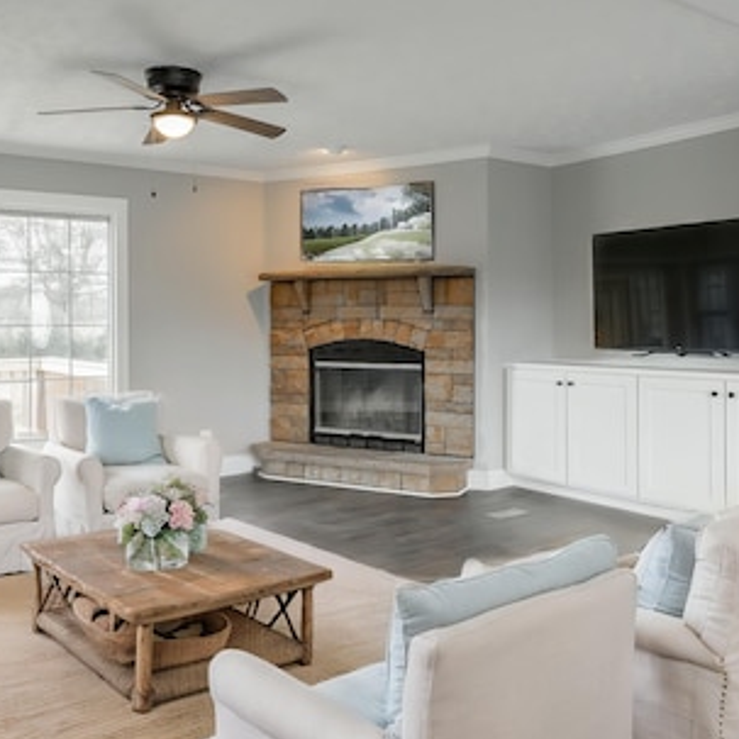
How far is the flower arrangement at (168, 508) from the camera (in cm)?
329.5
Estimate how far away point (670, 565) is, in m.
2.252
